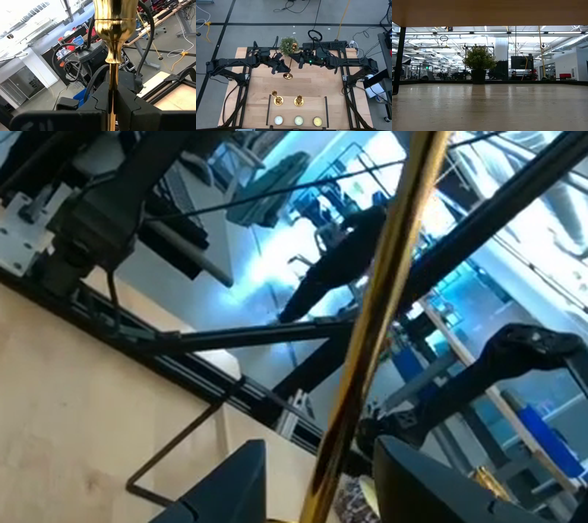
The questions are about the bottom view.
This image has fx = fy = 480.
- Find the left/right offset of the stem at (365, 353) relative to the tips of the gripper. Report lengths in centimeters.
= 0.7 right
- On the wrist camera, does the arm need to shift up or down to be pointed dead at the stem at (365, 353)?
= up
